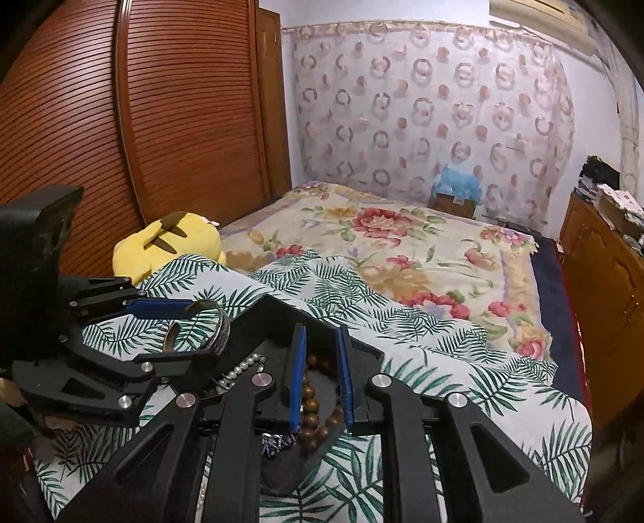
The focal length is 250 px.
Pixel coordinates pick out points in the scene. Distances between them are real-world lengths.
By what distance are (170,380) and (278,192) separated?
4.811 ft

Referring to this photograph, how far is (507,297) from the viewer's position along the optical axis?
0.649 meters

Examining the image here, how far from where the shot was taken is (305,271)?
0.676 meters

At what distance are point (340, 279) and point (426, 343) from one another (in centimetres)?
29.1

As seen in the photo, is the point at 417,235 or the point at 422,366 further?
the point at 417,235

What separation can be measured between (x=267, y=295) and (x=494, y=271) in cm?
88.1

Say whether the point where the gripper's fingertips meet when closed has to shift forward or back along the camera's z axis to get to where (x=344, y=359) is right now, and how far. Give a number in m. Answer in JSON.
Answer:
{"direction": "back", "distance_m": 0.035}

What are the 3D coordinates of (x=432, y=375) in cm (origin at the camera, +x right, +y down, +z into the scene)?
(10.7, 10.1, 20.7)

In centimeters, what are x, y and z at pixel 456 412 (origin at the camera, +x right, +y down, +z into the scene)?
(4.2, 4.4, 6.0)

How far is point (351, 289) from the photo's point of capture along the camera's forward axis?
2.263 feet

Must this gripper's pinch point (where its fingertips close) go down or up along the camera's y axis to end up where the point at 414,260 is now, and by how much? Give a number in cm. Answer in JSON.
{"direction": "up", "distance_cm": 7.8}

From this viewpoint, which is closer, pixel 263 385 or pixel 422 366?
pixel 263 385

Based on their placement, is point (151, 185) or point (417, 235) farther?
point (417, 235)

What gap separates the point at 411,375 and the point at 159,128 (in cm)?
103.7

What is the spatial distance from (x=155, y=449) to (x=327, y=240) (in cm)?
94.8

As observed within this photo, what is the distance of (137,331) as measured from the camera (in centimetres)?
27.0

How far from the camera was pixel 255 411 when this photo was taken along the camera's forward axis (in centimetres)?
6.8

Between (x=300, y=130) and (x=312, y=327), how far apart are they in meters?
2.239

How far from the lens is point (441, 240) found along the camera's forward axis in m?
0.954

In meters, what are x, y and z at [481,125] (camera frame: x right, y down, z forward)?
(1.155, -1.055, 1.282)

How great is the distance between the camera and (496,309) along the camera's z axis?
2.009 ft

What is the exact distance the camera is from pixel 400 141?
65.67 inches

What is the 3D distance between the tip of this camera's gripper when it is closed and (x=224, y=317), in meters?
0.078

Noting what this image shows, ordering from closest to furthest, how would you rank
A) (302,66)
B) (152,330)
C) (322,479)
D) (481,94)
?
(322,479)
(152,330)
(481,94)
(302,66)

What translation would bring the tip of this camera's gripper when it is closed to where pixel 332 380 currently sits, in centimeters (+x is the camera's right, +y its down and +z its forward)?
(0.9, 6.5, 8.7)

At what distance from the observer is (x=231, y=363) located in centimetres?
22.0

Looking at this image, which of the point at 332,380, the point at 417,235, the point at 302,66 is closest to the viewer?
the point at 332,380
